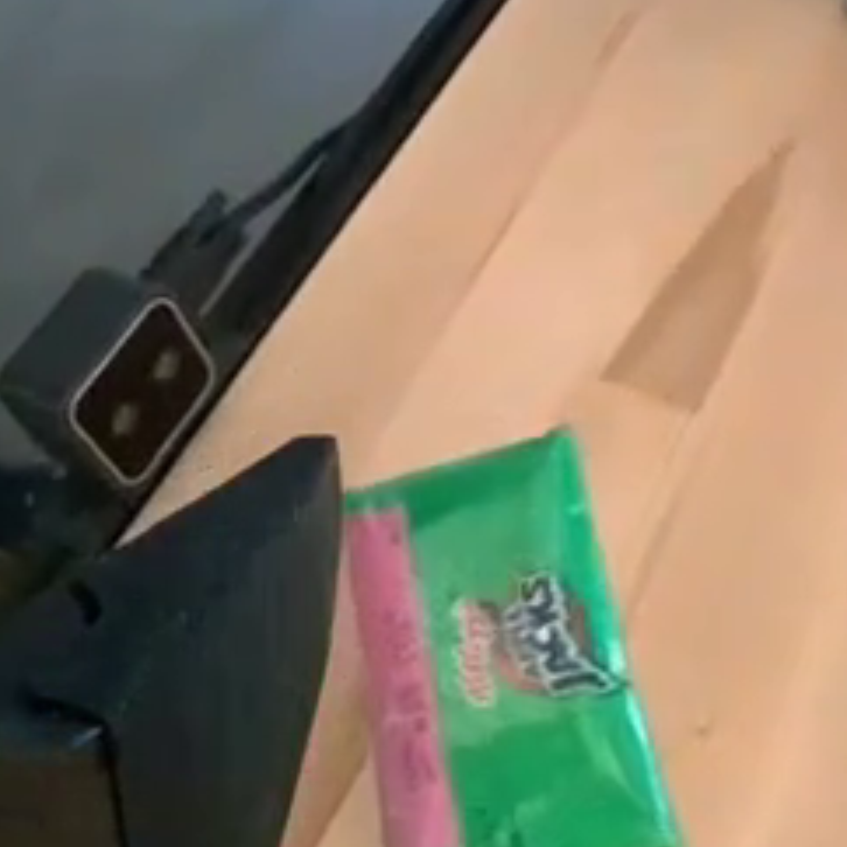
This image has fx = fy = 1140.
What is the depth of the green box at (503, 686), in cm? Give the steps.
Actual size ≈ 4.1 cm
Endpoints: (361, 706), (628, 670)
Apparent size = sqrt((628 - 361)^2 + (706 - 670)^2) = 269 px
Depth = focal length * actual size / apparent size = 1140 * 4.1 / 269 = 17.4 cm
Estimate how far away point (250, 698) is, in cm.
8.0
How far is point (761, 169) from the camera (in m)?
0.382
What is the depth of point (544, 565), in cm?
17.9
